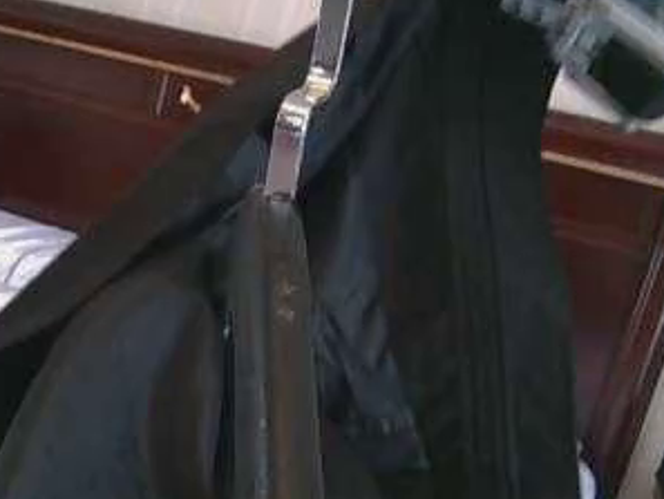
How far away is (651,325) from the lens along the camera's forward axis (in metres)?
1.765

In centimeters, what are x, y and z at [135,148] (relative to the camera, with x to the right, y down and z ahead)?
(-46.6, -23.7, 206.8)

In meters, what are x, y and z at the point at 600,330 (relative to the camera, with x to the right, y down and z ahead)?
(0.523, 0.162, 1.799)

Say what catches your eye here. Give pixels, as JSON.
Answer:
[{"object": "black clothes hanger", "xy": [276, 381]}]

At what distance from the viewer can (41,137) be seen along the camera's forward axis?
2.133m

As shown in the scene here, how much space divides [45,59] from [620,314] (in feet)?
4.683

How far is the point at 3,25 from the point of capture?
7.022 feet

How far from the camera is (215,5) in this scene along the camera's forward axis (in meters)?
2.065

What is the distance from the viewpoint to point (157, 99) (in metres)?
2.047

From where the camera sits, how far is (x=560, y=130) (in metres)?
1.819

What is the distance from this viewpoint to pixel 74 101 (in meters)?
2.104

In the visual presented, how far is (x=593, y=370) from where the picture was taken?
180.7 centimetres

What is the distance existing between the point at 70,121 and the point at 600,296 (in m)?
1.265
